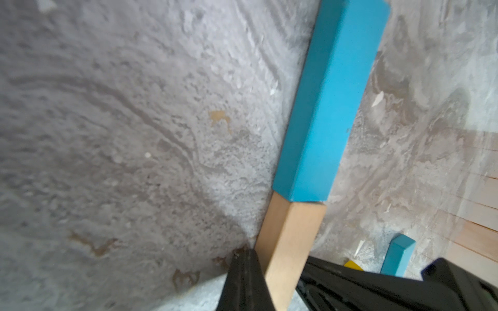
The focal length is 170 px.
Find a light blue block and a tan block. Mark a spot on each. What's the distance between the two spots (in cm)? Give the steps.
Light blue block: pixel (351, 22), depth ≈ 6.8 cm
Tan block: pixel (293, 219), depth ≈ 8.5 cm
Gap in the image plane ≈ 8.0 cm
Depth gap = 8.5 - 6.8 = 1.7 cm
Total distance = sqrt(gap in the image plane^2 + depth gap^2) = sqrt(8.0^2 + 1.7^2) = 8.2 cm
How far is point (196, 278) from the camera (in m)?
0.086
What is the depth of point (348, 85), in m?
0.078
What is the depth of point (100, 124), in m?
0.052
